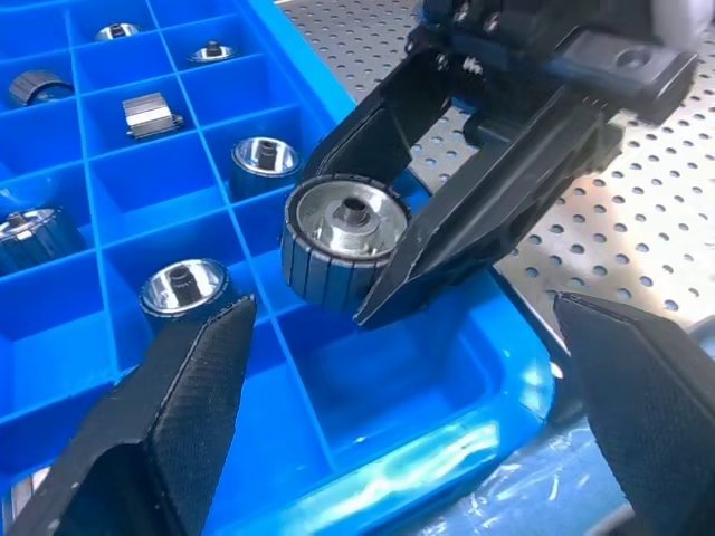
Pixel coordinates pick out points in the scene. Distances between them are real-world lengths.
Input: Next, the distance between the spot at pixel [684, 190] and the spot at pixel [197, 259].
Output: The distance of the spot at pixel [684, 190] from the spot at pixel [197, 259] is about 28.4 cm.
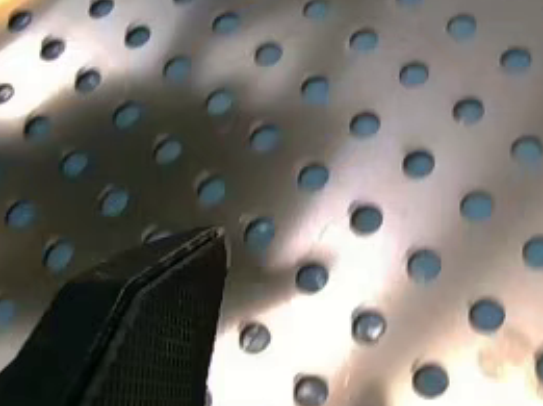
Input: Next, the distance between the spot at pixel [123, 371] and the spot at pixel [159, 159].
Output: The distance of the spot at pixel [123, 371] from the spot at pixel [159, 159] is about 11.1 cm.
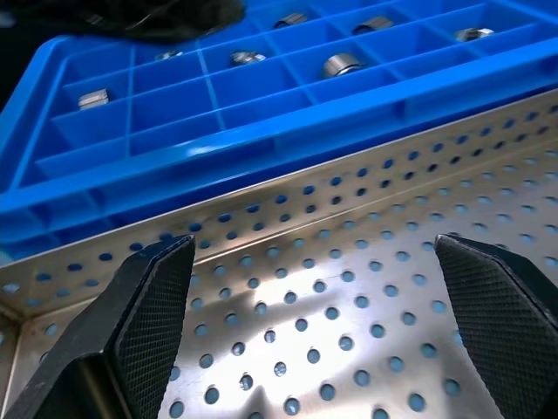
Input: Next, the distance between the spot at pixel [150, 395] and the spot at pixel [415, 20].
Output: The distance of the spot at pixel [150, 395] from the spot at pixel [415, 20] is about 32.0 cm.
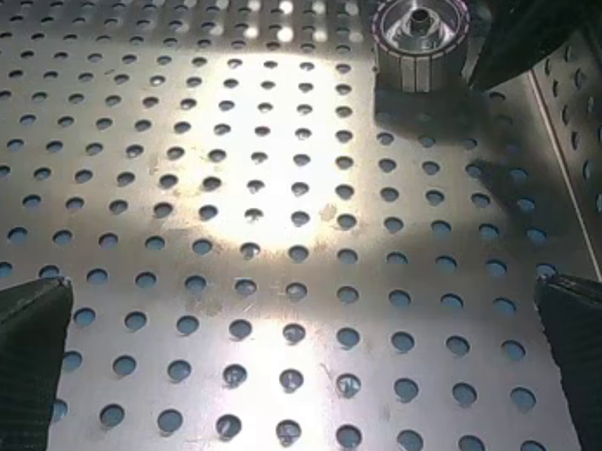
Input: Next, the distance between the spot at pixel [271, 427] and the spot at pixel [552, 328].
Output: The distance of the spot at pixel [271, 427] from the spot at pixel [552, 328] is about 9.5 cm.
